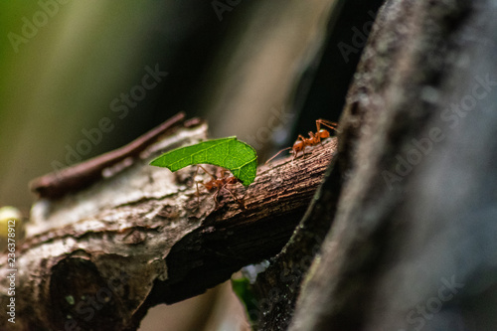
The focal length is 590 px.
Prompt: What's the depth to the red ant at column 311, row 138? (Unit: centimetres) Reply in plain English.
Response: In this image, the depth of the red ant at column 311, row 138 is roughly 10.0 centimetres.

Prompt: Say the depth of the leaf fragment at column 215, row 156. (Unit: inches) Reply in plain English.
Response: The distance between the lens and the leaf fragment at column 215, row 156 is 3.4 inches.

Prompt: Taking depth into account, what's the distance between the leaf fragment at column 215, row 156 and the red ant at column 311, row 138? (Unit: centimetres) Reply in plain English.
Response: The real-world distance between the leaf fragment at column 215, row 156 and the red ant at column 311, row 138 is approximately 2.2 centimetres.

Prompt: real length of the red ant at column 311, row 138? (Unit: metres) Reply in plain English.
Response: The overall length of the red ant at column 311, row 138 works out to 0.014 metres.

